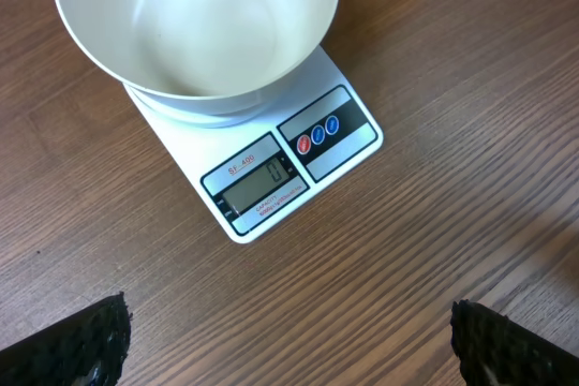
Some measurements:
How far is the scale at [261, 164] displaced sideways from the gripper fingers?

Left: 29 mm

Along the viewing direction, how far away is the scale at [261, 164]?

About 271 mm

